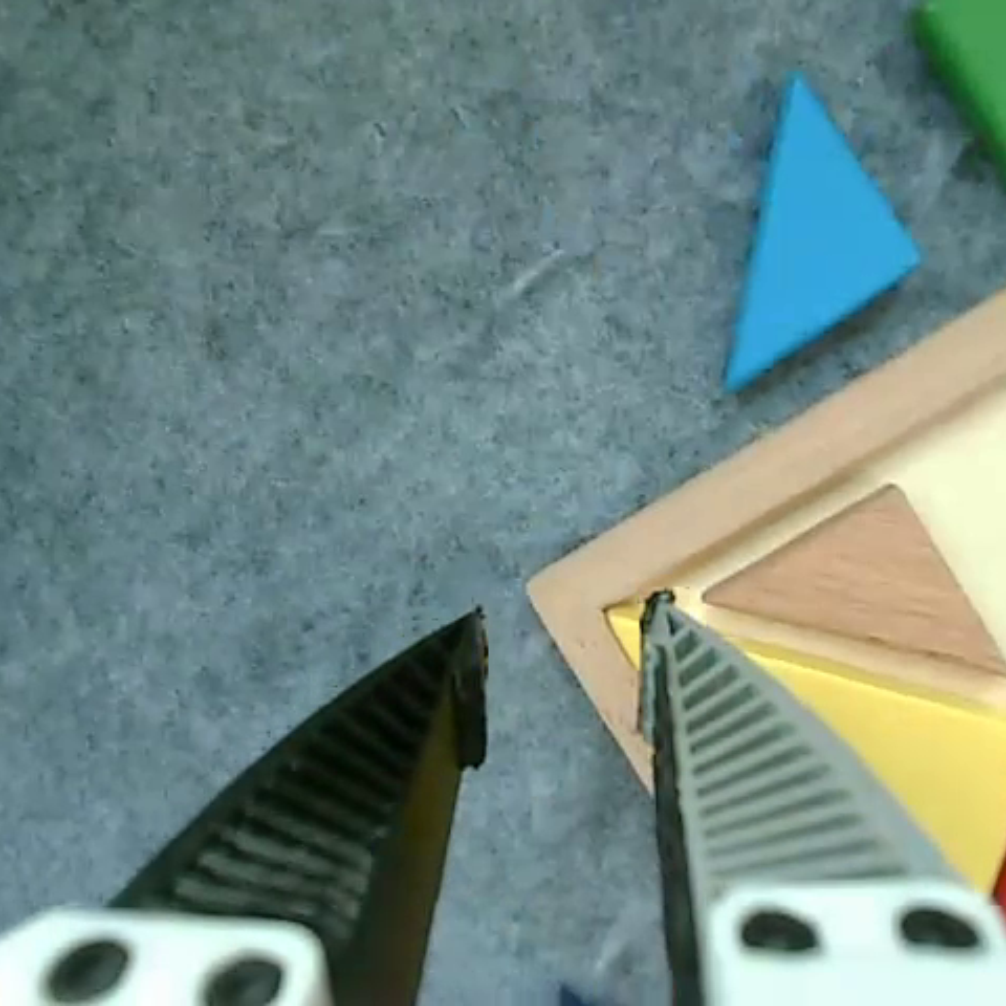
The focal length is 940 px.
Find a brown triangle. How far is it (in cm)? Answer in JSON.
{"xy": [866, 575], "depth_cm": 15.4}
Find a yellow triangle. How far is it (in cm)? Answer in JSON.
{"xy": [954, 759], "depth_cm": 14.8}
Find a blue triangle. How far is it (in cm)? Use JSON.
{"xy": [835, 246], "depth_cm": 14.1}
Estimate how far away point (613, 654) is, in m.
0.157
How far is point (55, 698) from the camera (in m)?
0.184
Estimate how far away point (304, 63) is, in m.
0.160
